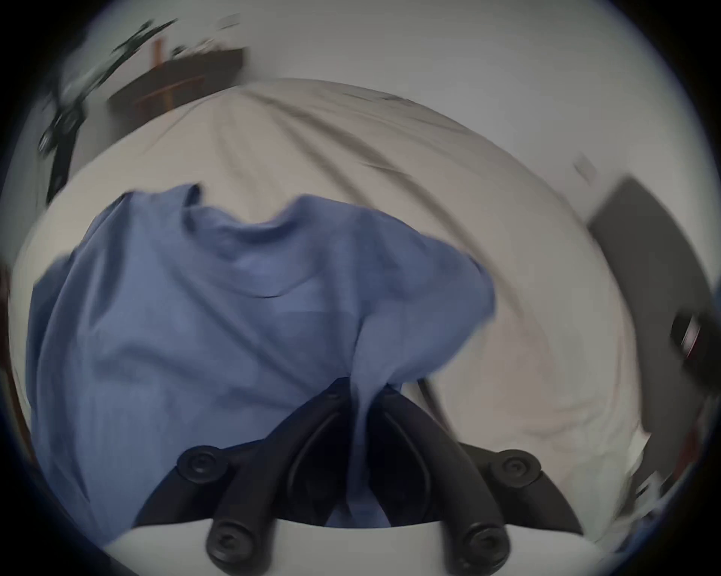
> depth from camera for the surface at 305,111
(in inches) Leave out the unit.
13.5
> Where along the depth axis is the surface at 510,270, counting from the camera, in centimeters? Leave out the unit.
21.9
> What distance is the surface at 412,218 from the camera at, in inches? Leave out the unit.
8.2
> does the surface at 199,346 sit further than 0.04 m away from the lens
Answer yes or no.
Yes.
